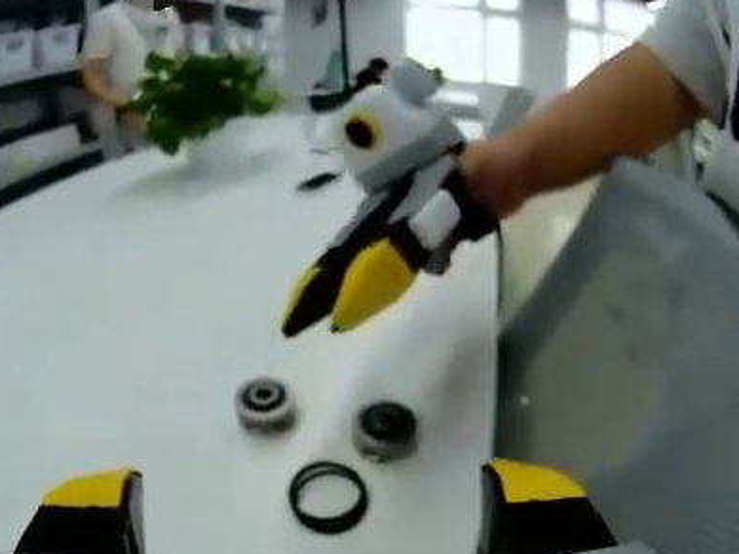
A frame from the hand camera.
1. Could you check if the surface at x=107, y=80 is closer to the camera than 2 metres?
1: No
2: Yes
2
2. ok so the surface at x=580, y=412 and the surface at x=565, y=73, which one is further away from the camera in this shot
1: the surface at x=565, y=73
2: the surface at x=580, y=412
1
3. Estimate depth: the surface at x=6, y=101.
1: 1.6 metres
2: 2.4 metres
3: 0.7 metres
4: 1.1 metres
1
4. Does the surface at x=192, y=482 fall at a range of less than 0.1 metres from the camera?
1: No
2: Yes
1
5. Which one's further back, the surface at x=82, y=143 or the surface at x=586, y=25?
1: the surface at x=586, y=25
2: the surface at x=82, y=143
1
